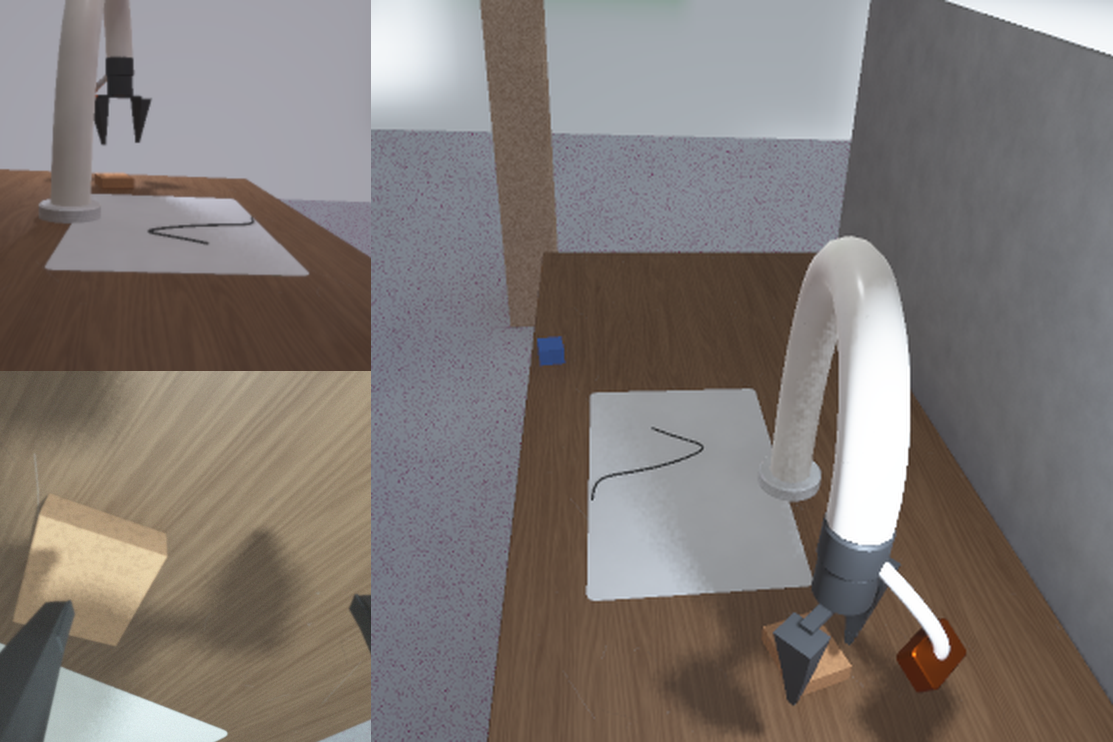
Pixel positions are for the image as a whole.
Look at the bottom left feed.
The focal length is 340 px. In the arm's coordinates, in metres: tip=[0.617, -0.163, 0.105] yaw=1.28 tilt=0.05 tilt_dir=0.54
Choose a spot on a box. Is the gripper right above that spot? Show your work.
Box: at (89, 567)
Where the gripper would land: (189, 482)
Gap right in the picture ≈ -0.053 m
Gap up in the picture ≈ -0.035 m
Picture right, in the arm's axes = (cos(yaw), sin(yaw)) = (cos(1.28), sin(1.28)) = (0.287, 0.958)
Picture up, in the arm's axes = (-sin(yaw), cos(yaw)) = (-0.958, 0.287)
Move = gap right × picture right + gap up × picture up = -0.053 × (0.287, 0.958) + (-0.035) × (-0.958, 0.287) = (0.018, -0.061) m
Goal = tip + move = (0.617, -0.163) + (0.018, -0.061) = (0.635, -0.224) m
Length of the move = √(0.018² + (-0.061)²) = 0.064 m
Lined up (within 0.02 m)? 0.064 ≥ 0.02, so no
